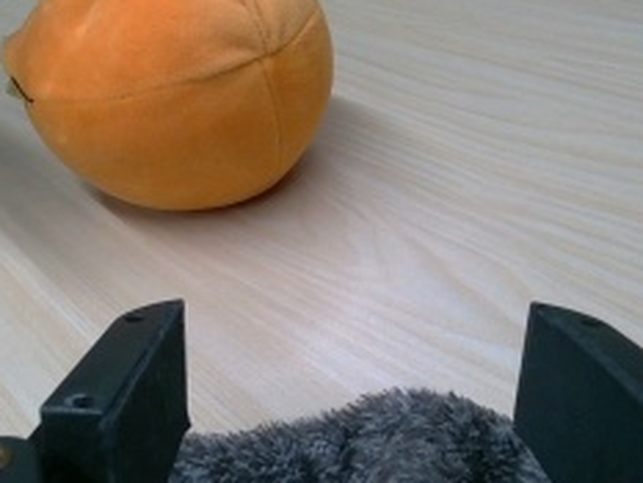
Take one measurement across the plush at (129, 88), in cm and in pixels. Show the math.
Real span ≈ 12.3 cm
Edges: (17, 88), (329, 88)
Span in the image = 329 - 17 = 312 px
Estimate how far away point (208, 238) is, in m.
0.261
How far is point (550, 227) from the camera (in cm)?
23.5
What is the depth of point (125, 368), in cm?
7.6
